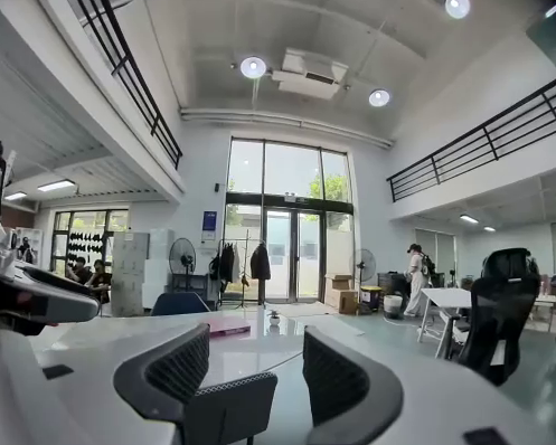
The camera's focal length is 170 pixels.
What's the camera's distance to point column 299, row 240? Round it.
Approximately 447 cm.
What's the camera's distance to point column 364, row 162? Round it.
Approximately 513 cm.
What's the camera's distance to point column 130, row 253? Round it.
Approximately 283 cm.
